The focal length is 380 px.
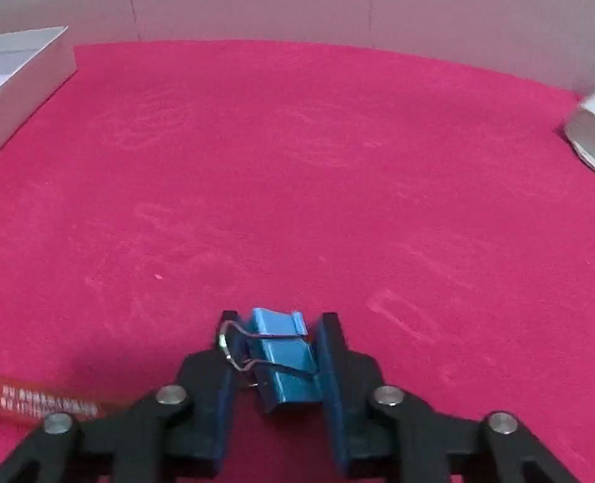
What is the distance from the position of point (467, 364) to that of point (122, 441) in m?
0.115

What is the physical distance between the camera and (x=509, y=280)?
14.5cm

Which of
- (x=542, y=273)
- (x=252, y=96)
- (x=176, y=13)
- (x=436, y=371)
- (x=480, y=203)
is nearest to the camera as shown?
(x=436, y=371)

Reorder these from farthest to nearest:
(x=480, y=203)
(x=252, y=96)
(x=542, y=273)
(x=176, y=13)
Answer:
(x=176, y=13) > (x=252, y=96) > (x=480, y=203) > (x=542, y=273)

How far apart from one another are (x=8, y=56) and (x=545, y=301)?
426 millimetres

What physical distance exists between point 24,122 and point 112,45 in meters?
0.114

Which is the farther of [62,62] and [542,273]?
[62,62]

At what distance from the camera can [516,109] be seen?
0.729 ft

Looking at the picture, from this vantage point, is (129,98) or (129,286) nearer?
(129,286)

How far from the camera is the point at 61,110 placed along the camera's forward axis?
217mm

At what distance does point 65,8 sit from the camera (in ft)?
0.829

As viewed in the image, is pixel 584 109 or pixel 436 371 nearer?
pixel 436 371

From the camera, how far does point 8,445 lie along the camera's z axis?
0.098 meters

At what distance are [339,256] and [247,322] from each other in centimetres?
4.7

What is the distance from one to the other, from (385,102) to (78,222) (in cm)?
18.4

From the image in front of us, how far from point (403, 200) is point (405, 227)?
0.015 m

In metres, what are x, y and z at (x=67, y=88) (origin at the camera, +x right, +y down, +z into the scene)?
(-0.174, -0.115, 0.235)

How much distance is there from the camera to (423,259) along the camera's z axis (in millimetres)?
152

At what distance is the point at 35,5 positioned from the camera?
247 mm

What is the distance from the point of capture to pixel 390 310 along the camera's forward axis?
0.455 ft

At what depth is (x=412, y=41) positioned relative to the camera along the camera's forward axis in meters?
0.253

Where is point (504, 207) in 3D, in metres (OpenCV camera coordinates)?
(0.102, -0.016, 0.169)

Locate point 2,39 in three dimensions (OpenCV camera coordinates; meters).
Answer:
(-0.262, -0.179, 0.228)
